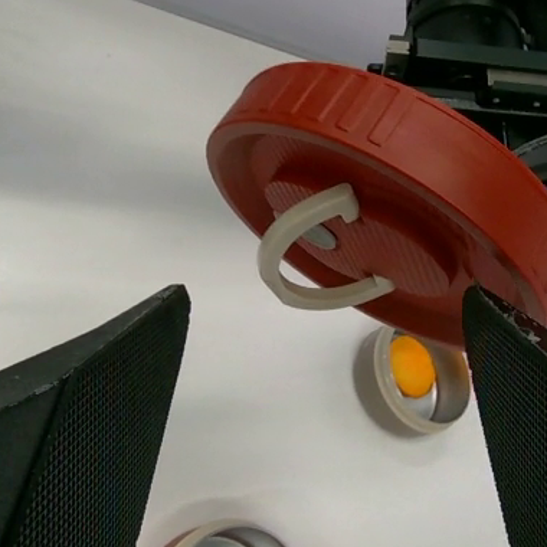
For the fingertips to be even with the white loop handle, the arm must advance 0.8 inches.
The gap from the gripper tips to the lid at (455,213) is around 1.8 inches.
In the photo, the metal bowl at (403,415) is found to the right of the gripper.
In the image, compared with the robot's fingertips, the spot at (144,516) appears lower.
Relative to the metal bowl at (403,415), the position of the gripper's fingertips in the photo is higher.
